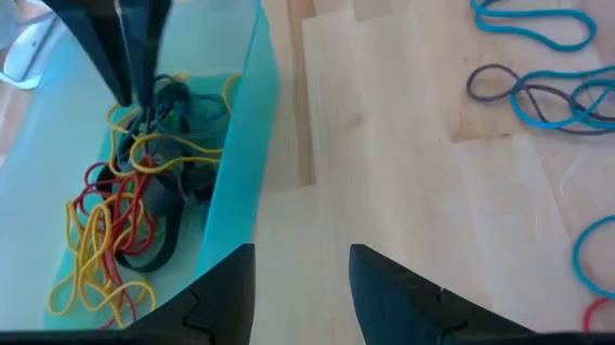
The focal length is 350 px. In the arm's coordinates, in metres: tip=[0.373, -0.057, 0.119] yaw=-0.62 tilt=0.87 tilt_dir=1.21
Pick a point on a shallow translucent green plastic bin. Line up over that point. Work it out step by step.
Shallow translucent green plastic bin: at (217, 41)
Going straight down, the gripper lands at: (345, 314)
Gap right in the picture ~ -0.075 m
Gap up in the picture ~ 0.203 m
Picture right, in the arm's axes = (cos(yaw), sin(yaw)) = (cos(-0.62), sin(-0.62)) = (0.814, -0.581)
Picture up, in the arm's axes = (-sin(yaw), cos(yaw)) = (0.581, 0.814)
Move = gap right * picture right + gap up * picture up = -0.075 * (0.814, -0.581) + 0.203 * (0.581, 0.814) = (0.057, 0.209) m
New position = tip + move = (0.373, -0.057) + (0.057, 0.209) = (0.430, 0.152) m
Length of the move = sqrt(0.057**2 + 0.209**2) = 0.217 m
Already lined up (within 0.02 m)? 0.217 >= 0.02, so no
